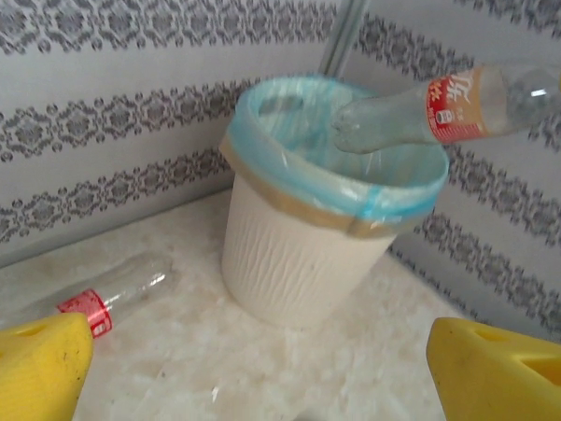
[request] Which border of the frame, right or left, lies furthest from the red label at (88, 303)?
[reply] right
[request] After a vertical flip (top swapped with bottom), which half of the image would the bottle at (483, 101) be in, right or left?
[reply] right
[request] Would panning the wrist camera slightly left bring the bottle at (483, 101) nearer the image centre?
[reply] no
